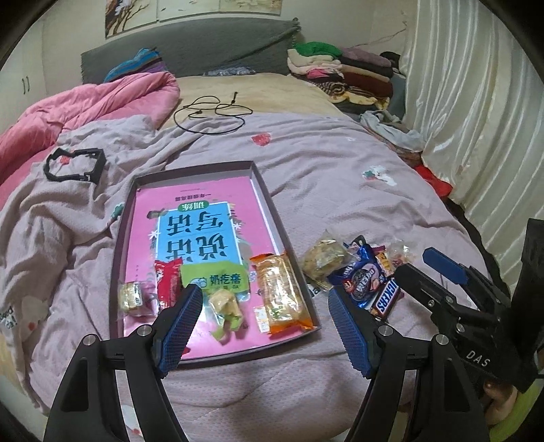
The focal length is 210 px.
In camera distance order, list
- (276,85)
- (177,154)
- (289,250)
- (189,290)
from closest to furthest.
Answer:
(189,290) → (289,250) → (177,154) → (276,85)

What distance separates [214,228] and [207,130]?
360 millimetres

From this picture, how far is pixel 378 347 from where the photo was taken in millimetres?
65

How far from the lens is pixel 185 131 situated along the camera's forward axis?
0.49 m

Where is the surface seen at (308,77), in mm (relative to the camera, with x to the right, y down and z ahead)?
(324, -1245, 1321)

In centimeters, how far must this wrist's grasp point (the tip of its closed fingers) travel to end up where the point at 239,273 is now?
11.8

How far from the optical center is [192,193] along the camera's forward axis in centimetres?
34.0

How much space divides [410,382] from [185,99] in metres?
1.20

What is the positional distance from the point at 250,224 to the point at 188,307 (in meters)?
0.22

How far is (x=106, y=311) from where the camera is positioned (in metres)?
0.20

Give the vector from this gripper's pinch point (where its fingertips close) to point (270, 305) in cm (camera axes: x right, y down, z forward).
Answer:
(0.3, 4.2, 8.3)

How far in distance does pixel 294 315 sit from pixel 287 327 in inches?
0.57

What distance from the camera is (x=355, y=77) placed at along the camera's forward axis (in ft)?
4.17

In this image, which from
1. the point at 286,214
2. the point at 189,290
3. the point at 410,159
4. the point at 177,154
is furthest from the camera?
the point at 410,159

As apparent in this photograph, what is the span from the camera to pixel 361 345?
0.223 feet

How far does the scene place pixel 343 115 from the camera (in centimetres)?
79.4

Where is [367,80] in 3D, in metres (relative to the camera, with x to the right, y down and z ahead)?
(0.834, -1.280, 1.273)

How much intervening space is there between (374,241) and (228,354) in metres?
0.26

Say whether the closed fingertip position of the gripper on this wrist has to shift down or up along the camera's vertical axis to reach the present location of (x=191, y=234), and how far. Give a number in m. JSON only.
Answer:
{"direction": "up", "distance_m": 0.033}

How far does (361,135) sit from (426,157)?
3.373 feet

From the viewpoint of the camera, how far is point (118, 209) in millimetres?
272

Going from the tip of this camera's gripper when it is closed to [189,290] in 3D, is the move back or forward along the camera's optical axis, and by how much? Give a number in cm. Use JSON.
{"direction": "back", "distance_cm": 2.5}

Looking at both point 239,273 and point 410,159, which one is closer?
point 239,273

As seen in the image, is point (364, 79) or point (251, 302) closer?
point (251, 302)

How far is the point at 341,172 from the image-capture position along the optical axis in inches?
16.64

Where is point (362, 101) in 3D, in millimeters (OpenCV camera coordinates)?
(784, -1086, 1351)

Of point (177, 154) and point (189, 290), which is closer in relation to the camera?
point (189, 290)
